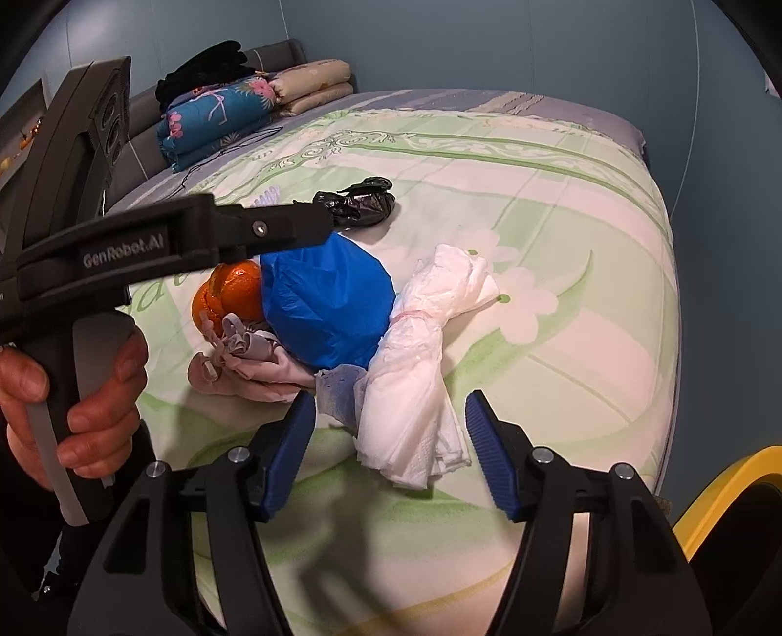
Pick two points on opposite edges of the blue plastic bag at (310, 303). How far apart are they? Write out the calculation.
True span ≈ 7.4 cm
Opposite edges: (263, 307), (394, 296)
Span in the image = sqrt((394 - 263)^2 + (307 - 296)^2) = 131 px
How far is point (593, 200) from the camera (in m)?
0.244
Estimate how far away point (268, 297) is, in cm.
15.0
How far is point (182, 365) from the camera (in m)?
0.207
